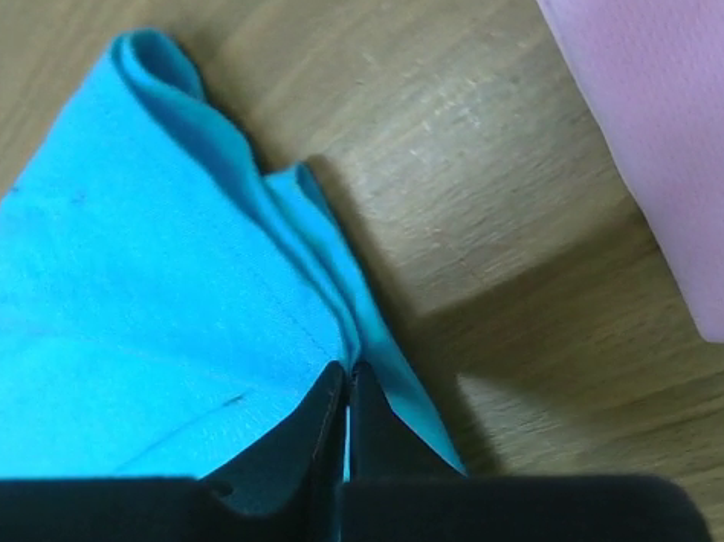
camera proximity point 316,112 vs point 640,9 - Point 640,9
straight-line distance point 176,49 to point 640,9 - 0.108 m
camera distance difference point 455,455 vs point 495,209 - 0.021 m
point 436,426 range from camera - 0.146 m
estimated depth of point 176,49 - 0.149 m
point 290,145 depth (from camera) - 0.146 m
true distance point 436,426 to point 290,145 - 0.077 m
